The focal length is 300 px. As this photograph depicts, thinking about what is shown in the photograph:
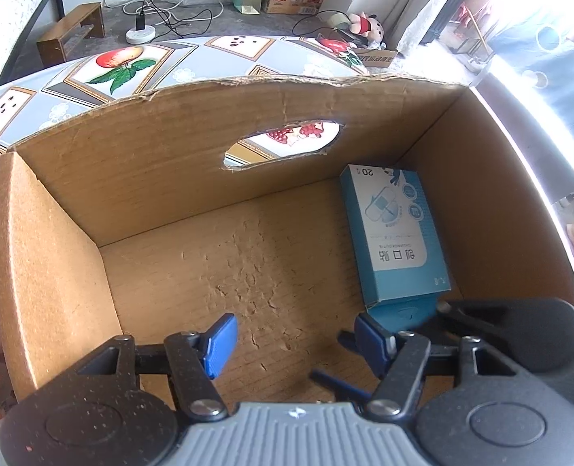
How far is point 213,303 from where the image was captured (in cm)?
19.1

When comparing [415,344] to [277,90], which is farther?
[277,90]

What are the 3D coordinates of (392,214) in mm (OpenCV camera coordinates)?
(83, -15, 229)

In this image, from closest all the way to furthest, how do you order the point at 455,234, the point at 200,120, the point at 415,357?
the point at 415,357
the point at 200,120
the point at 455,234

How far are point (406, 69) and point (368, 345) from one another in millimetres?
1606

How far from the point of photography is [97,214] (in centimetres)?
14.9

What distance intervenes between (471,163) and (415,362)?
7.64 inches

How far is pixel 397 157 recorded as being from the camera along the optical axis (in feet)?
0.867

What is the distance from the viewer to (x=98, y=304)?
139mm

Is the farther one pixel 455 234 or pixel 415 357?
pixel 455 234

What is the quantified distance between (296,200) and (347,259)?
0.199 ft

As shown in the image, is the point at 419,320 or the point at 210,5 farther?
the point at 210,5

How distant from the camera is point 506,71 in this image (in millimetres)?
838

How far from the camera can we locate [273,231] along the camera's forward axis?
0.222m

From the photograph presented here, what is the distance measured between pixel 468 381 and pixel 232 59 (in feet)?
1.150

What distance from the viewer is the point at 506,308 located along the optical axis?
0.447 ft

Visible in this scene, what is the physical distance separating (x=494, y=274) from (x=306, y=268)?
159mm

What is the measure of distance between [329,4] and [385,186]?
1.485 metres

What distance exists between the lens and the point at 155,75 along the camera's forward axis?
262mm

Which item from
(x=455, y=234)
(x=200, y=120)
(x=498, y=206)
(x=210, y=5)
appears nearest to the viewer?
(x=200, y=120)

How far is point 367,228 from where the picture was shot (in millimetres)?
217

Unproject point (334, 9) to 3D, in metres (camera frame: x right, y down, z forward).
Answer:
(0.221, -1.111, 1.186)

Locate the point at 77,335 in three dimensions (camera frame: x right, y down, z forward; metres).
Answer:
(-0.086, 0.040, 0.096)
